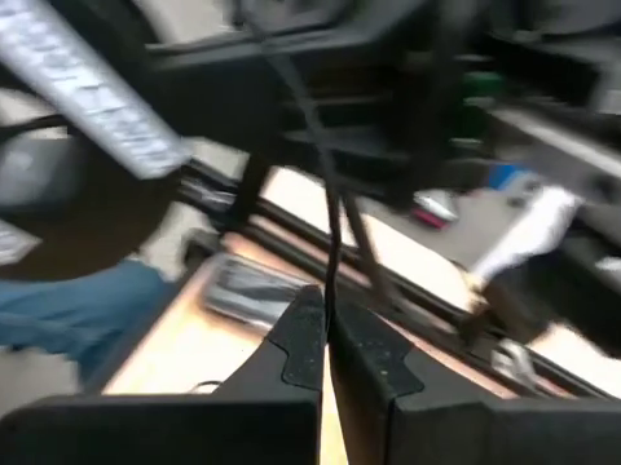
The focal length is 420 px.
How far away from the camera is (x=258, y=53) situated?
0.097 m

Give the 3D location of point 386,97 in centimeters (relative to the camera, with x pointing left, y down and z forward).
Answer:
(-2.0, -3.5, 11.1)

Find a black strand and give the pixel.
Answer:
(334,222)

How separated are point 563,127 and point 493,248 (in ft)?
7.370

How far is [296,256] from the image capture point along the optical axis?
0.555m

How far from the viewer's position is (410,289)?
23.44 inches

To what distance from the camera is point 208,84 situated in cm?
9.8

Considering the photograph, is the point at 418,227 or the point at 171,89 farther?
the point at 418,227

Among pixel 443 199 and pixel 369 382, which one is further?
pixel 443 199

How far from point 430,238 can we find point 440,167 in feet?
6.499

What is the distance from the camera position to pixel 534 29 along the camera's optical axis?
106 mm

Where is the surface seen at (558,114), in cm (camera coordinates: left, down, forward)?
(-5.2, -2.5, 9.1)

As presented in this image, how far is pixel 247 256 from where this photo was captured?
54.1 centimetres

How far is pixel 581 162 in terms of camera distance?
8.1 centimetres

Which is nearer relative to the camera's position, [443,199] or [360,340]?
[360,340]

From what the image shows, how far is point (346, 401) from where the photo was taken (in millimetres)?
84
